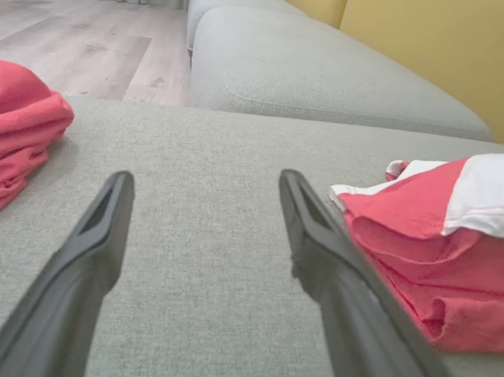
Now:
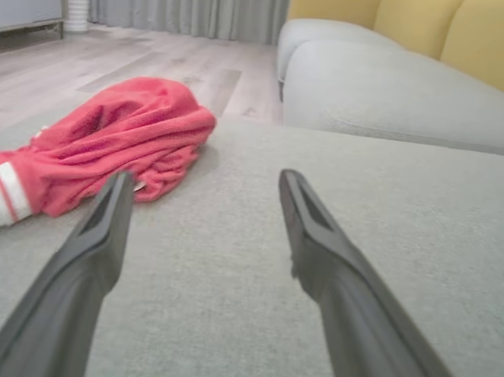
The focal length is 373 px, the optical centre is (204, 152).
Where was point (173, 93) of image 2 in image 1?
[2, 80]
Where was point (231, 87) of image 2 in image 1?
[138, 56]
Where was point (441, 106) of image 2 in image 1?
[337, 77]
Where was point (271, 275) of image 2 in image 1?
[114, 326]
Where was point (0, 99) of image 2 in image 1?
out of view
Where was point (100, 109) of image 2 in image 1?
out of view
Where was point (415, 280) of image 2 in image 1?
[291, 305]
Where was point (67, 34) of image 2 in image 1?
out of view
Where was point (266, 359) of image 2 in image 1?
out of view
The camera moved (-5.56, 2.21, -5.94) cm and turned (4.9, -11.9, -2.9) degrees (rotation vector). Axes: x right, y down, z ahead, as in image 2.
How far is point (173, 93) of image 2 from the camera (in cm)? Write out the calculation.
Match in image 1: (2, 80)
Lens distortion: small
Corrected for the turn = (2, 80) rotated by (-4.9, 11.9, 2.9) degrees = (98, 110)
Parallax in x = 98 − 173 = -75 px
Pixels from centre = 98 − 204 = -106 px
Depth = (focal length × move right − pixels from centre × move ahead) / parallax = (373 × (-5.56) − (-106) × (-5.94)) / (-75) = (-2073.88 − 629.64) / (-75) = -2703.52 / (-75) = 36.0 cm
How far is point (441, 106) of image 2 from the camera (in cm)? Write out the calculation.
Match in image 1: (337, 77)
Lens distortion: small
Corrected for the turn = (337, 77) rotated by (-4.9, 11.9, 2.9) degrees = (433, 113)
Parallax in x = 433 − 441 = -8 px, too small to triangulate
Estimated depth ≈ 74.0 cm
